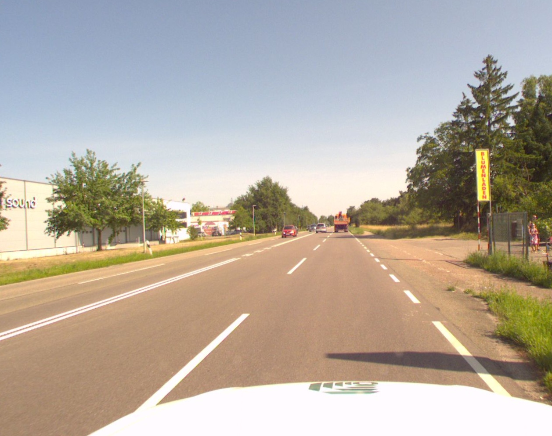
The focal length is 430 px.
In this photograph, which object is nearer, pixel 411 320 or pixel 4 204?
pixel 411 320

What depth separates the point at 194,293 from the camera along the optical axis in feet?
32.2

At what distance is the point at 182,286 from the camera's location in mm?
11240

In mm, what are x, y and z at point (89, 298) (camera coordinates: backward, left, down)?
(-10183, 4013, 1769)

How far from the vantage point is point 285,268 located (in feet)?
49.1

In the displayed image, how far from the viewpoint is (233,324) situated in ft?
22.1

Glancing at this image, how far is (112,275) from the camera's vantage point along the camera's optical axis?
52.4ft

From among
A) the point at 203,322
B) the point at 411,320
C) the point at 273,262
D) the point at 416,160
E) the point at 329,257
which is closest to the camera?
the point at 411,320

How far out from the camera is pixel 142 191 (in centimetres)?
3969

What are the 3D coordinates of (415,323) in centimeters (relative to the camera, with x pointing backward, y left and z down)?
(-620, -214, 158)

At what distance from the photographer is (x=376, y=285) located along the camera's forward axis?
10.1m

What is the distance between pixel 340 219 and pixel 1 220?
5454cm

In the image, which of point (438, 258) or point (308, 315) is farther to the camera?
point (438, 258)

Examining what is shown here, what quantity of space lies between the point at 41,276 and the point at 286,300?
1280 cm

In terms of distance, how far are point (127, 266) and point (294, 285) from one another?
40.9 ft

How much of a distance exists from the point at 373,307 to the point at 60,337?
15.7ft

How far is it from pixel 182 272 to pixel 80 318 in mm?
6950

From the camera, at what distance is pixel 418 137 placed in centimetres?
4301

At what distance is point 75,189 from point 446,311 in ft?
118

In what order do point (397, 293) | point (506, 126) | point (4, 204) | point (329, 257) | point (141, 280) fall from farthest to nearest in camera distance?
point (506, 126), point (4, 204), point (329, 257), point (141, 280), point (397, 293)

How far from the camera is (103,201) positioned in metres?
36.1

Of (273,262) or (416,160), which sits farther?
(416,160)

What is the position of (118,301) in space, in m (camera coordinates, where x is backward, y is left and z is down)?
(-9.31, 3.12, 1.70)
